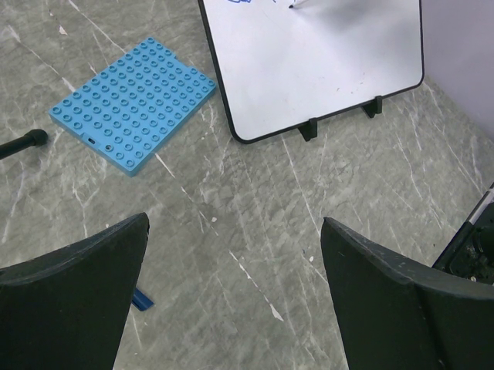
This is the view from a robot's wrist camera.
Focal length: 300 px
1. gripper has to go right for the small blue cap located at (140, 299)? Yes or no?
No.
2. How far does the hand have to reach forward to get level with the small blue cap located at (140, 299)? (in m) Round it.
0.03 m.
